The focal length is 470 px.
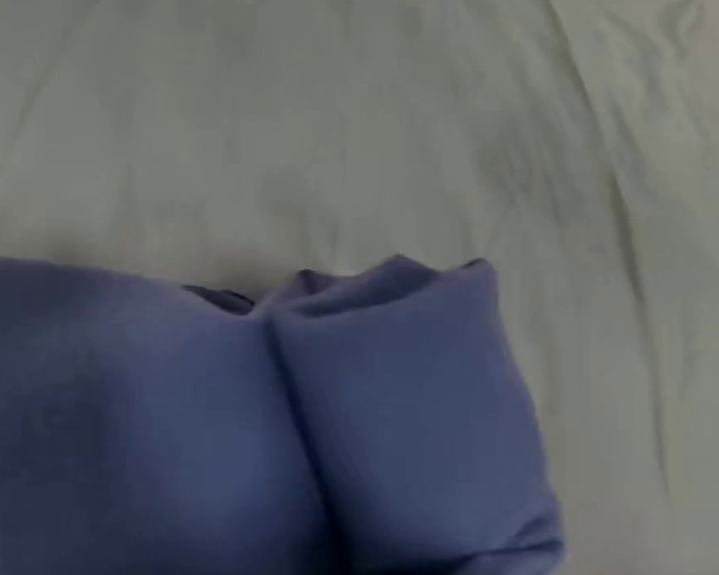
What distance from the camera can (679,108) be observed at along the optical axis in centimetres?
22.6

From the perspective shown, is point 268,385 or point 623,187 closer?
point 268,385

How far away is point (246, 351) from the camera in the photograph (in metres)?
0.100

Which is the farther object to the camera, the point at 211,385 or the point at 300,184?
the point at 300,184

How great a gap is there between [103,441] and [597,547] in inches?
5.35

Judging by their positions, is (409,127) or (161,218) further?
(409,127)

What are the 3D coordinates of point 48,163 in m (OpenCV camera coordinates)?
(-0.099, -0.043, 0.130)

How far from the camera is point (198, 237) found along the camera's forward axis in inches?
5.07

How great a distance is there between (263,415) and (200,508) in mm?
24

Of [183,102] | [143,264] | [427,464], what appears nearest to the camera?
[427,464]

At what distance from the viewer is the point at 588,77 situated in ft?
0.677

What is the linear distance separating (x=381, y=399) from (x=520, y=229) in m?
0.090

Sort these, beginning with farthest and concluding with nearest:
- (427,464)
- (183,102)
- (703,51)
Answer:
(703,51) > (183,102) > (427,464)

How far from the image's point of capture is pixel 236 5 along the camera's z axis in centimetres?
17.4

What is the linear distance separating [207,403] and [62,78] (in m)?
0.138

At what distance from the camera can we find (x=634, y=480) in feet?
0.411

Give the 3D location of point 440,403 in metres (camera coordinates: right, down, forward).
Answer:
(0.016, 0.023, 0.092)

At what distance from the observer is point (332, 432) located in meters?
0.091

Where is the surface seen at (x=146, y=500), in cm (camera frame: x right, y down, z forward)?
(-4.4, 4.0, 8.2)

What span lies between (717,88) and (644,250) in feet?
0.730

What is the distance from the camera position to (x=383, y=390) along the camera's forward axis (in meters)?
0.092

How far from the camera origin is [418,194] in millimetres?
150

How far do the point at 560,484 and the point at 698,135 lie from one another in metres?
0.227
